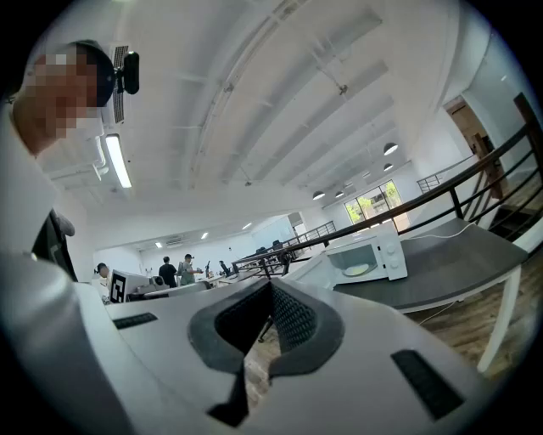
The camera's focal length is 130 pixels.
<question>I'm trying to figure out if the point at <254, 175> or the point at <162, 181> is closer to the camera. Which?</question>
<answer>point at <162, 181></answer>
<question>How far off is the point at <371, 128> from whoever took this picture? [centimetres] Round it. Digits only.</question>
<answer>371</answer>
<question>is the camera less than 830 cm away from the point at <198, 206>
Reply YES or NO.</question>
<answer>YES.</answer>
